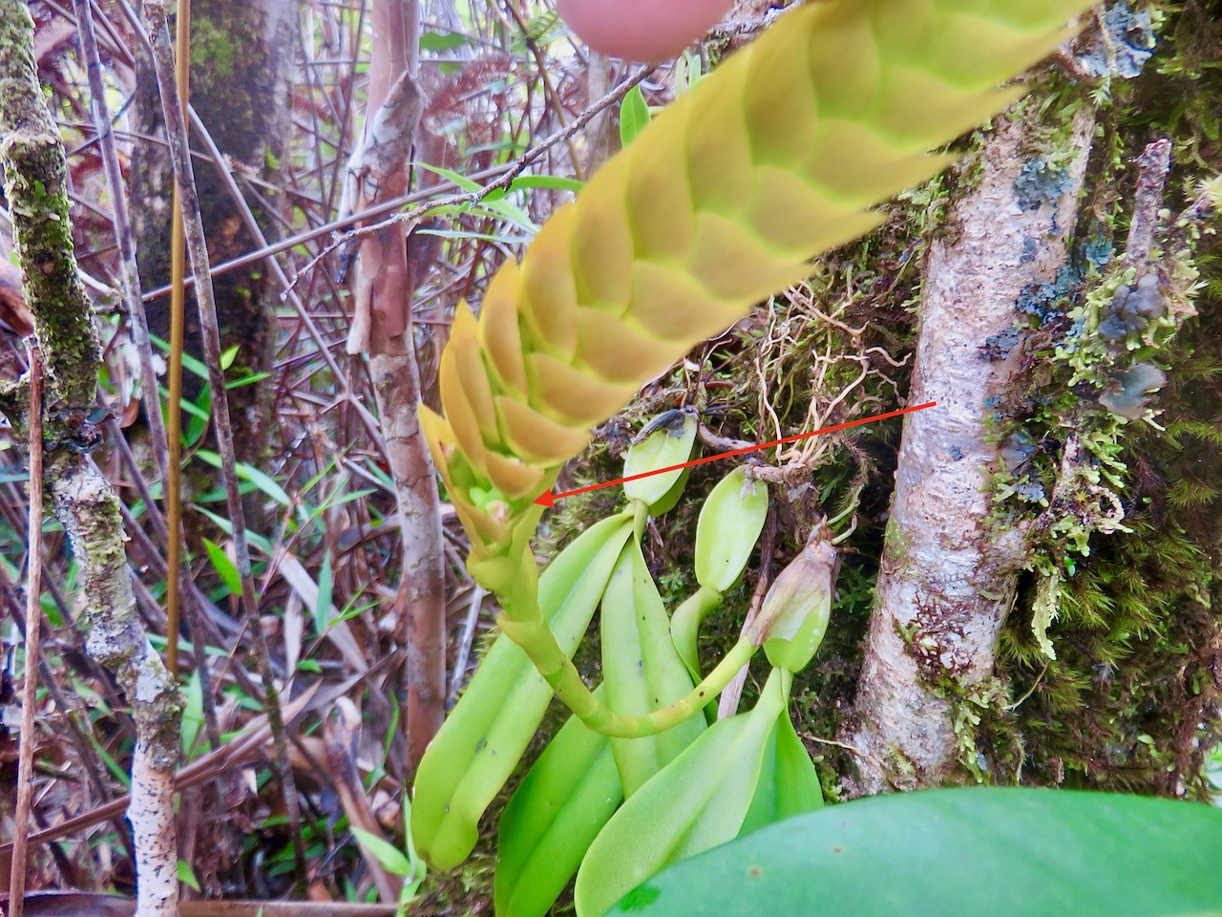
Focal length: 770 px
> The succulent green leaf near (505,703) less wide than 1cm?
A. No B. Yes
A
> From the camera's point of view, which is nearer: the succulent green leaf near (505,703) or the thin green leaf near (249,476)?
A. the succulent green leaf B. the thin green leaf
A
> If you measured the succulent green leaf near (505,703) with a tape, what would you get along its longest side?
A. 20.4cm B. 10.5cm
B
